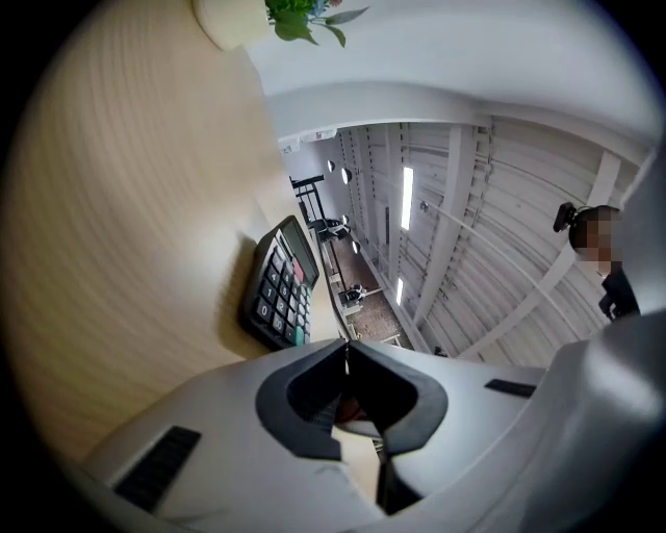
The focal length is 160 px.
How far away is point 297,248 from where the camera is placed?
191 mm

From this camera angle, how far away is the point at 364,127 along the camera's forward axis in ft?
11.259

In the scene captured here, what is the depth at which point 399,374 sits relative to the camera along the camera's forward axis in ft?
0.200

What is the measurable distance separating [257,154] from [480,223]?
2773 millimetres

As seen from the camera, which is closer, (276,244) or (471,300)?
(276,244)

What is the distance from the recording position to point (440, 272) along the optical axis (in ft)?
9.843

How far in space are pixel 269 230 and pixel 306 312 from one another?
0.437 feet

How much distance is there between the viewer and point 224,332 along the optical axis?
0.076m

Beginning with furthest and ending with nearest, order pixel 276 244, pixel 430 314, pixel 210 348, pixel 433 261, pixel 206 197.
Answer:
1. pixel 430 314
2. pixel 433 261
3. pixel 276 244
4. pixel 206 197
5. pixel 210 348

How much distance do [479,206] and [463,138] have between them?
98.5cm

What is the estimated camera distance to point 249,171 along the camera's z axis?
18.4cm

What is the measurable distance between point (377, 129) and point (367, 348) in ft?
14.750

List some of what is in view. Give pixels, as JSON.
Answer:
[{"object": "whole flower pot", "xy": [231, 17]}]

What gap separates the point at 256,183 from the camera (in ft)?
0.673

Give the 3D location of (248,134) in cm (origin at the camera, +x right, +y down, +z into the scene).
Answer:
(-16.1, -21.4, 19.6)

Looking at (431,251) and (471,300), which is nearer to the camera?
(471,300)

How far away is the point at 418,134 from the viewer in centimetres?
224.3

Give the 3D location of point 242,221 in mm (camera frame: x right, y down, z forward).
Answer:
(-104, -42, 143)
